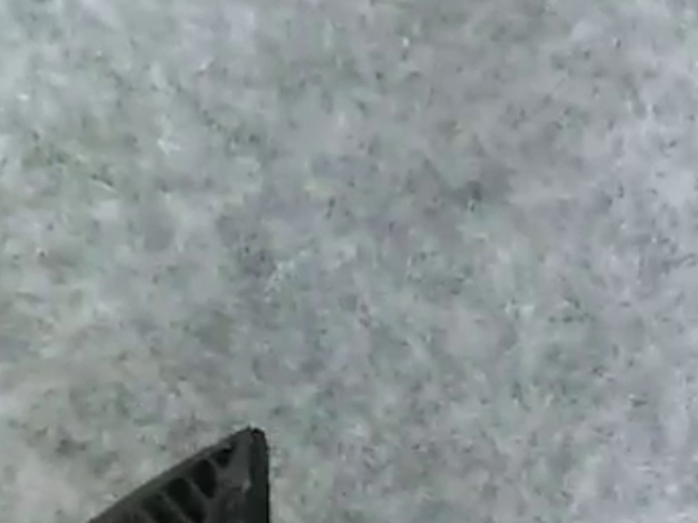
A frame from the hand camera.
<question>How far away from the viewer does the grey table at (375, 92) sit?</question>
<answer>15.0 cm</answer>
<question>How far back from the lens is the point at (505, 519)?</question>
<answer>14.7 cm</answer>
<question>Distance, the grey table at (375, 92) to the point at (505, 519)?</question>
<answer>7.1 cm</answer>
<question>How far away does the point at (283, 444) sit from the point where this was shot?</question>
<answer>14.0 cm</answer>
